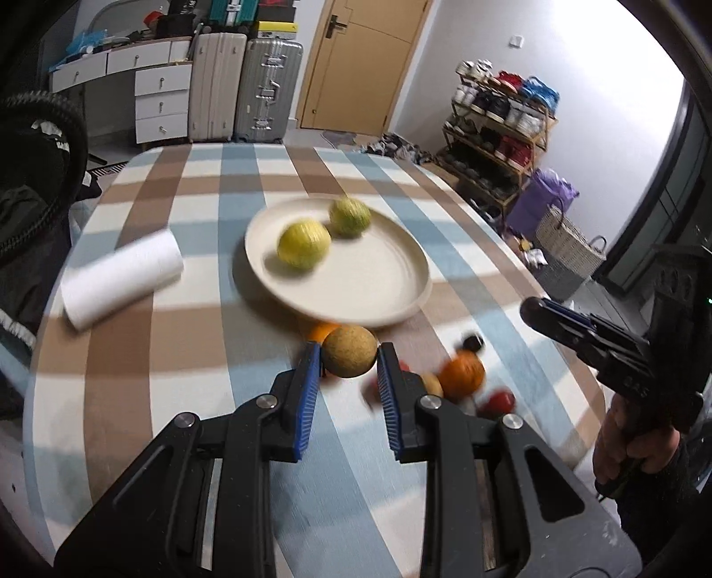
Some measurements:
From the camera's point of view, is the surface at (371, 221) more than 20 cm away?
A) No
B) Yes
B) Yes
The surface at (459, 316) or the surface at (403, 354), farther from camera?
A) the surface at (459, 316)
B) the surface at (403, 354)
A) the surface at (459, 316)
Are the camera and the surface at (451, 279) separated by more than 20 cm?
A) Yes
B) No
A) Yes
